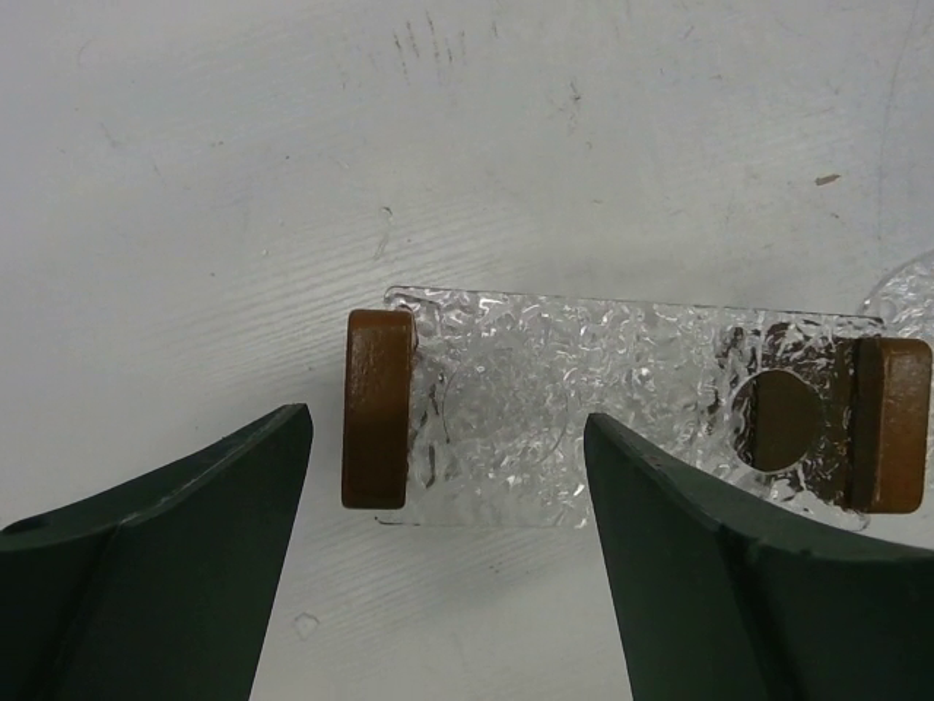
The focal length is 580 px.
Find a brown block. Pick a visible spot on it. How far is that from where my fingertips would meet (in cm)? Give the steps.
Where the fingertips would meet: pixel (444, 423), depth ≈ 14.9 cm
Brown block: pixel (381, 336), depth ≈ 16.6 cm
Forward = object depth - fingertip depth = 16.6 - 14.9 = 1.7 cm
Right of the fingertips ≈ -1.9 cm
Down from the fingertips ≈ -2.3 cm
Distance = sqrt(forward^2 + right^2 + down^2) = sqrt(1.7^2 + (-1.9)^2 + (-2.3)^2) = 3.4 cm
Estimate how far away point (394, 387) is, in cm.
16.7
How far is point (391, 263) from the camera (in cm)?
24.2
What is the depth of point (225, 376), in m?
0.237
